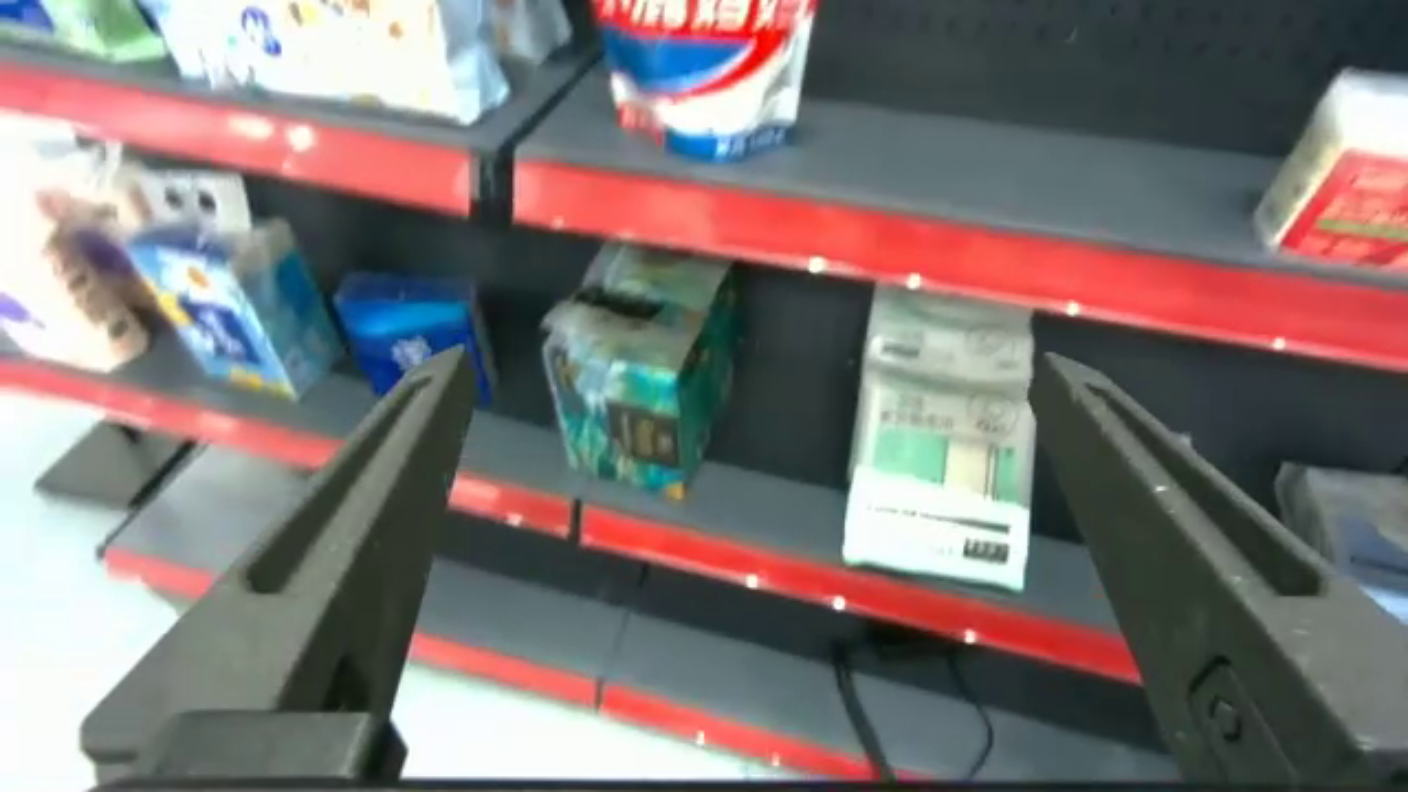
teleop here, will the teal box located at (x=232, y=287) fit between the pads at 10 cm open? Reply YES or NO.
NO
